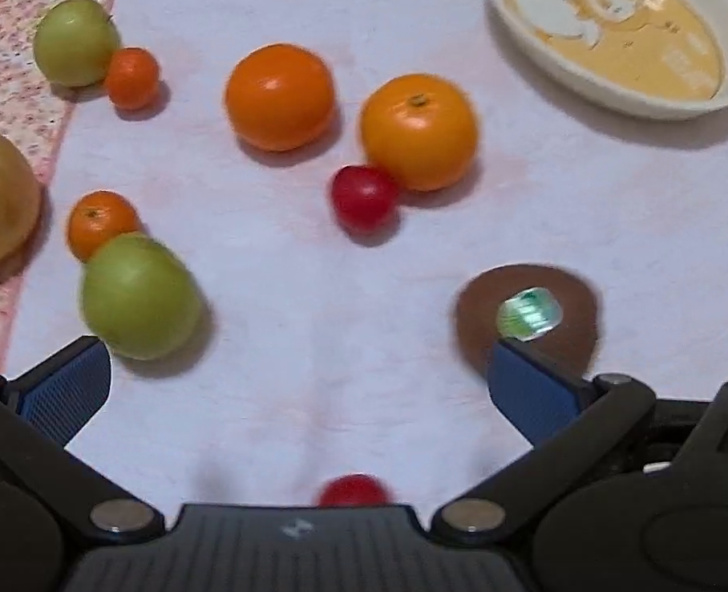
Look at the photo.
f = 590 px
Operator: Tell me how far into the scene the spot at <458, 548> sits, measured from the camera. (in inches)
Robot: 2.4 inches
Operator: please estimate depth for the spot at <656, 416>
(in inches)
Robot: 3.5 inches
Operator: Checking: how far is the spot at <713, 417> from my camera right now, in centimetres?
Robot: 7.8 centimetres
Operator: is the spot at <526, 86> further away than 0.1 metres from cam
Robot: Yep
